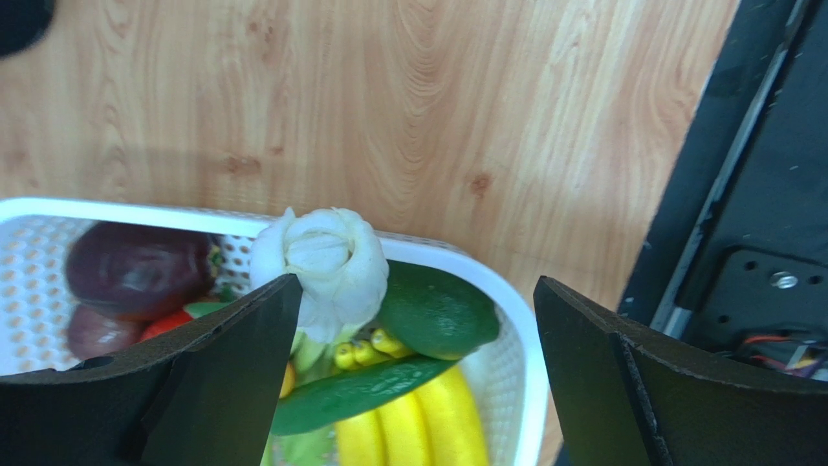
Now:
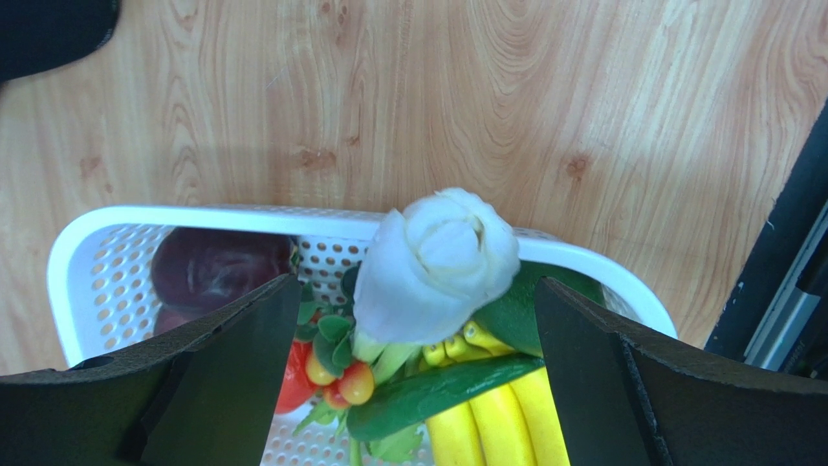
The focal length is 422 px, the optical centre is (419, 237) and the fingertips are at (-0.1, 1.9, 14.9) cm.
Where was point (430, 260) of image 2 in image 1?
[294, 265]
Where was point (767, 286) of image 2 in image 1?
[650, 301]
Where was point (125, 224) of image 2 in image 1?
[40, 216]
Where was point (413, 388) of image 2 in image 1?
[324, 391]
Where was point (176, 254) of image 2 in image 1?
[92, 249]
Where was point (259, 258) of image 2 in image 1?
[176, 256]
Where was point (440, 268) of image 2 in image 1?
[301, 271]
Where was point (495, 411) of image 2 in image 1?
[399, 418]
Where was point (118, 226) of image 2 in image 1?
[31, 217]
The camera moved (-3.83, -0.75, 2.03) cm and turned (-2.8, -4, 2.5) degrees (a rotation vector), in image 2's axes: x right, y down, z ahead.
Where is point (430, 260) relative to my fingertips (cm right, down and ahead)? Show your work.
Match in image 1: (294, 265)
Lens distortion: small
Without the rotation = (294, 265) rotated by (2.8, 4, -2.5) degrees = (327, 249)
Disparity in x = 327 − 430 = -103 px
Pixels from centre = 327 − 419 = -92 px
Depth = (focal length × move right − pixels from centre × move ahead) ÷ disparity = (422 × (-3.83) − (-92) × 2.03) ÷ (-103) = (-1616.26 − (-186.76)) ÷ (-103) = -1429.5 ÷ (-103) = 13.9 cm
Right of the camera = (x − centre x) × depth ÷ focal length = (430 − 419) × 13.9 ÷ 422 = 0.4 cm
Down from the camera = (y − centre y) × depth ÷ focal length = (260 − 237) × 13.9 ÷ 422 = 0.8 cm
From the fingertips = (right, down, depth) − fingertips = (0.4, 0.8, 13.9) − (-0.1, 1.9, 14.9) = (0.5, -1.1, -1.0) cm
Between the fingers? maybe
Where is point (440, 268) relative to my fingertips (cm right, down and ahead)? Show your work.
Match in image 1: (301, 271)
Lens distortion: small
Without the rotation = (301, 271) rotated by (2.8, 4, -2.5) degrees = (334, 254)
Disparity in x = 334 − 440 = -106 px
Pixels from centre = 334 − 419 = -85 px
Depth = (focal length × move right − pixels from centre × move ahead) ÷ disparity = (422 × (-3.83) − (-85) × 2.03) ÷ (-106) = (-1616.26 − (-172.55)) ÷ (-106) = -1443.71 ÷ (-106) = 13.6 cm
Right of the camera = (x − centre x) × depth ÷ focal length = (440 − 419) × 13.6 ÷ 422 = 0.7 cm
Down from the camera = (y − centre y) × depth ÷ focal length = (268 − 237) × 13.6 ÷ 422 = 1.0 cm
From the fingertips = (right, down, depth) − fingertips = (0.7, 1.0, 13.6) − (-0.1, 1.9, 14.9) = (0.8, -0.9, -1.3) cm
Between the fingers? maybe
